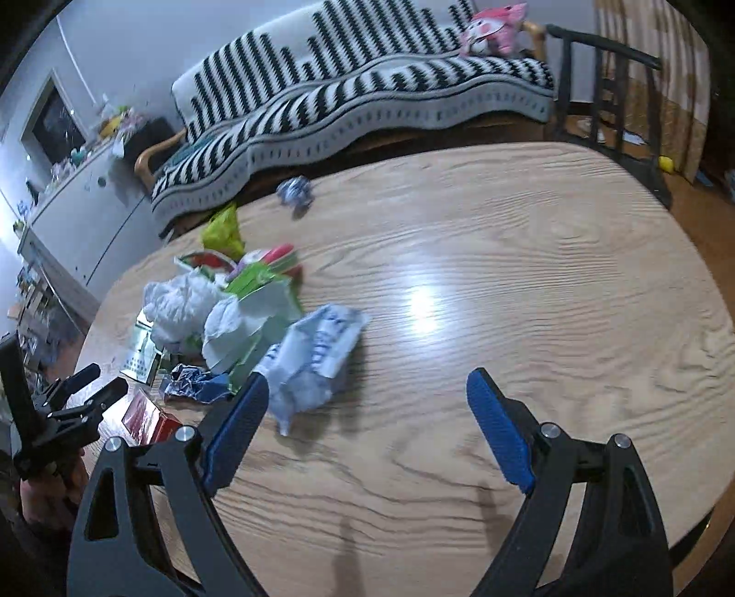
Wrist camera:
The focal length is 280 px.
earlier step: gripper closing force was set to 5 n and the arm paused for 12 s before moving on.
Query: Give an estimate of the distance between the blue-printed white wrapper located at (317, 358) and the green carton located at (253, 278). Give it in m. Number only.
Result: 0.112
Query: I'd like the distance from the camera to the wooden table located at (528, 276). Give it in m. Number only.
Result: 0.212
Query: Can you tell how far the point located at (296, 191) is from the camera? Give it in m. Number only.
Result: 0.348
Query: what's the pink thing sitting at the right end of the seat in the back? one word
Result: pillow
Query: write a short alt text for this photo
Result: a robot gripper reaches over a wooden table with a pile of crumpled wrappers and tissues on its left side.
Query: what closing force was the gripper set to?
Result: the gripper's closing force was set to 5 n.
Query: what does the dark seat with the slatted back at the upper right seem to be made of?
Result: it looks like it's made of dark painted or stained wood.
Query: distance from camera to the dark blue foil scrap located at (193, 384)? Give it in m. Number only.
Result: 0.209
